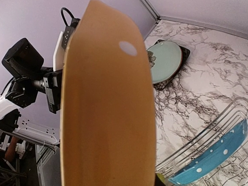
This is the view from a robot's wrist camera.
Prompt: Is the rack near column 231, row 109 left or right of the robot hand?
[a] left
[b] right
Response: b

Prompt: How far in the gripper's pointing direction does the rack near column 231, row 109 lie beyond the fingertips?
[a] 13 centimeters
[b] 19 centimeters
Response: b

